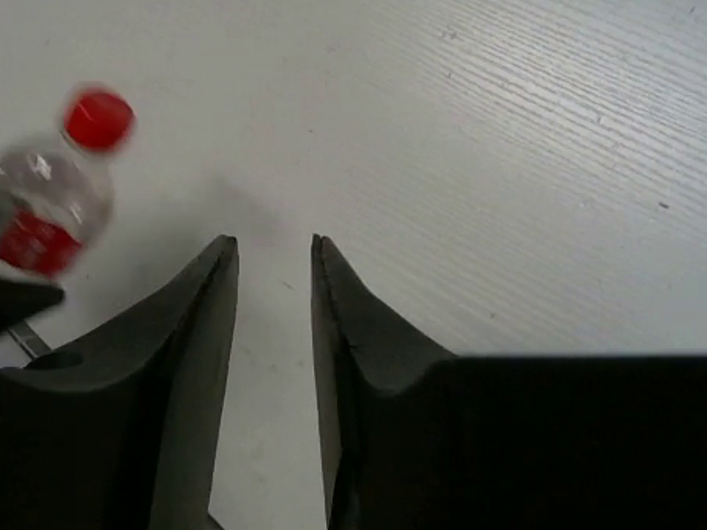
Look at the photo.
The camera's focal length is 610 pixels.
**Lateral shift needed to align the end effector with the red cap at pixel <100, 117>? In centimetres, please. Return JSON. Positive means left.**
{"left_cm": 6}

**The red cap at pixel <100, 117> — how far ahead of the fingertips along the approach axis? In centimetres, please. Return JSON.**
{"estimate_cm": 6}

